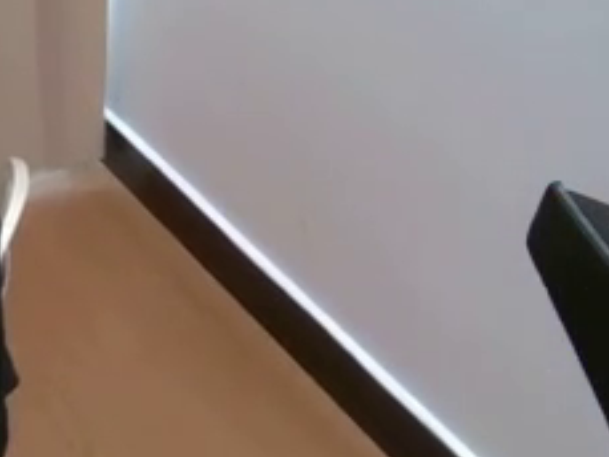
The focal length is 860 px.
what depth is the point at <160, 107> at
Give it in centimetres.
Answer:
I'd estimate 124.5 centimetres.
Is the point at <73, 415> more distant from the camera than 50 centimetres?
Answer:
Yep
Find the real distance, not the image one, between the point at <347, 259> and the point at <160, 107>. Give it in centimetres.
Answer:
The distance is about 39.8 centimetres.
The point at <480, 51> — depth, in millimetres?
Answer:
Looks like 792 millimetres.
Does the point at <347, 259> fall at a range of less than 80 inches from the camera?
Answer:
Yep
